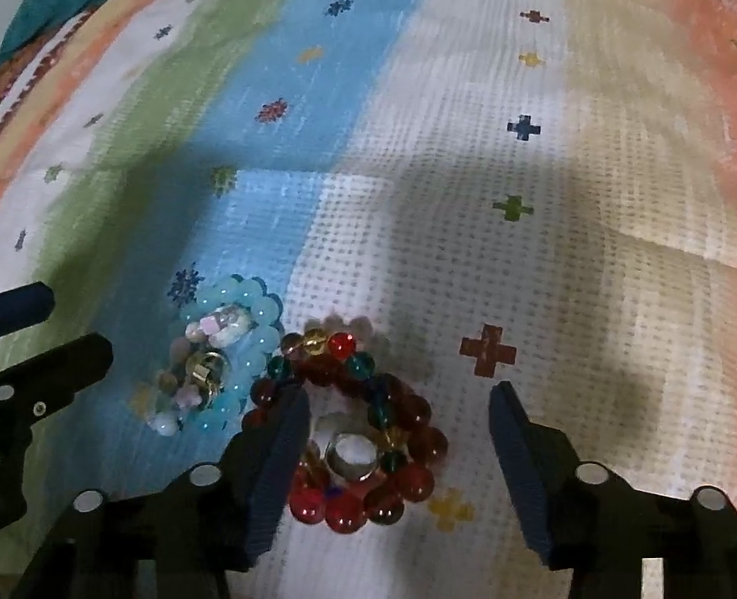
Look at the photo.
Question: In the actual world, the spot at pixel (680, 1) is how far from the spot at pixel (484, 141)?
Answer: 267 mm

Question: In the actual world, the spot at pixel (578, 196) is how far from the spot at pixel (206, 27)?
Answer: 329 mm

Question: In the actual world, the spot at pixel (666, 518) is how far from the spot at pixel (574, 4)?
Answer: 311 mm

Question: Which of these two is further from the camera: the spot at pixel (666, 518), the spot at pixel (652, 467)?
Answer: the spot at pixel (652, 467)

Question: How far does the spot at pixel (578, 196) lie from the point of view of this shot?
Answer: 160 mm

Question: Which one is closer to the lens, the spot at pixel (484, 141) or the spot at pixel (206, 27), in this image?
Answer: the spot at pixel (484, 141)

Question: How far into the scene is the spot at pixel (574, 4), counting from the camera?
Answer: 216 mm

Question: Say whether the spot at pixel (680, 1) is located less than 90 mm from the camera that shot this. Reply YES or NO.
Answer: NO

